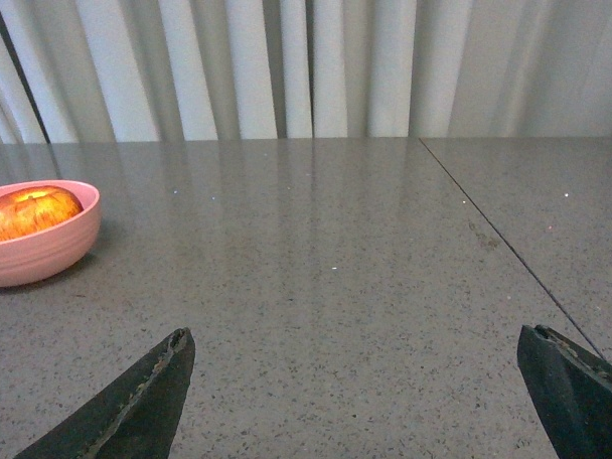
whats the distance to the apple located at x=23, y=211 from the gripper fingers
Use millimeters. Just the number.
341
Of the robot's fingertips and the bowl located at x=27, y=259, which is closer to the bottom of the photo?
The robot's fingertips
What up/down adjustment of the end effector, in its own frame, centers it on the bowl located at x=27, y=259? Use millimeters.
down: 91
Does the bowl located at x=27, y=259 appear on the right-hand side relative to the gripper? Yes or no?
No
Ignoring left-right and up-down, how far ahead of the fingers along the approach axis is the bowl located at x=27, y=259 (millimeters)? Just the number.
182
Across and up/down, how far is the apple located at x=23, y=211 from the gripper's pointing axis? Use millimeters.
left: 248, down: 71
